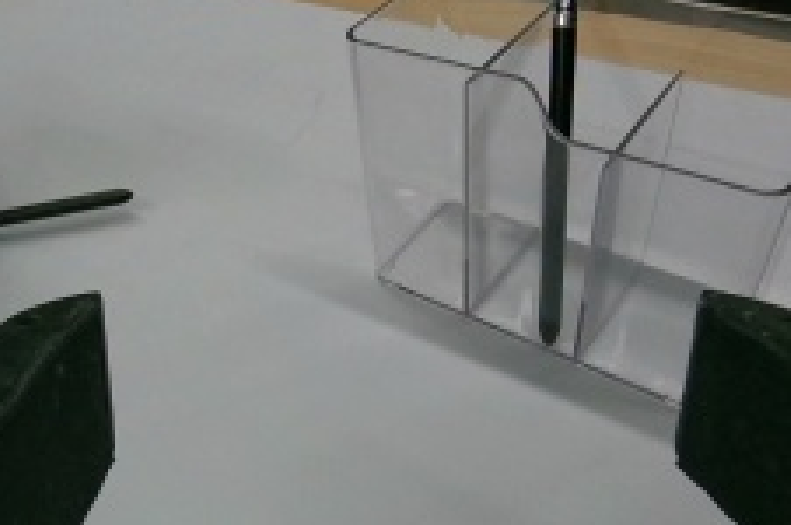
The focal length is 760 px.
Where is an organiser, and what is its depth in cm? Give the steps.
Location: (712, 85)
Edges: (352, 46), (782, 224)
Size in pixels = sqrt((782 - 352)^2 + (224 - 46)^2) = 465 px
True size: about 12.5 cm
Depth = focal length * true size / size in pixels = 760 * 12.5 / 465 = 20.4 cm
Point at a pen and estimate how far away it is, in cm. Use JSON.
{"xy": [561, 33], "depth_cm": 23.1}
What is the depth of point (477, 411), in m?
0.245
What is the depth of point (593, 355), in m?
0.246
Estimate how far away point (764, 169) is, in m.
0.227
